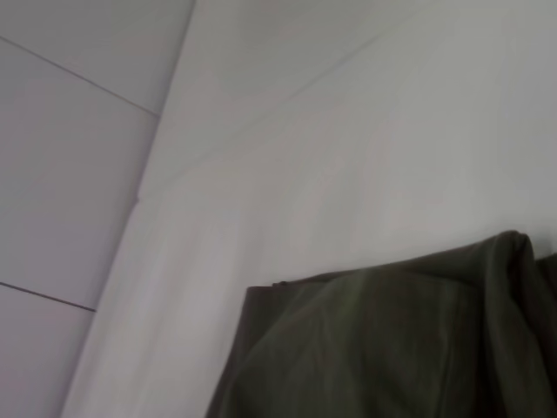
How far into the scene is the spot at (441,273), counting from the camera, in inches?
about 10.9 inches
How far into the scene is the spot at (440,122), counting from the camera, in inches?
about 14.3 inches
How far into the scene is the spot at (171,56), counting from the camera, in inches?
about 43.4 inches
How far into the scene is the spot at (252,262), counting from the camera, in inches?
about 19.8 inches
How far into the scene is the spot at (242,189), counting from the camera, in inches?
about 23.1 inches
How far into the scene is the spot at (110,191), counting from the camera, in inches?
about 38.0 inches
